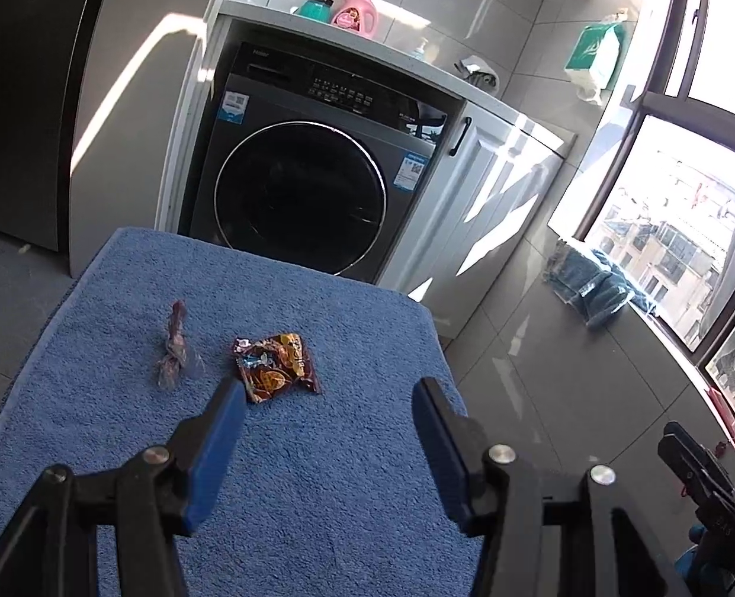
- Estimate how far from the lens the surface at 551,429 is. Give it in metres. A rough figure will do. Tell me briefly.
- Around 0.84 metres.
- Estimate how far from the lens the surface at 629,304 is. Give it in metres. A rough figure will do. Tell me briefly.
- Around 0.71 metres.
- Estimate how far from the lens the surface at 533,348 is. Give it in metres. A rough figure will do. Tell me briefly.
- Around 1.00 metres.
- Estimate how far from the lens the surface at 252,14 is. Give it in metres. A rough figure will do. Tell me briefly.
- Around 0.68 metres.
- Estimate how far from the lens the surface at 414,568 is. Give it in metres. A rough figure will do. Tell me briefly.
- Around 0.29 metres.
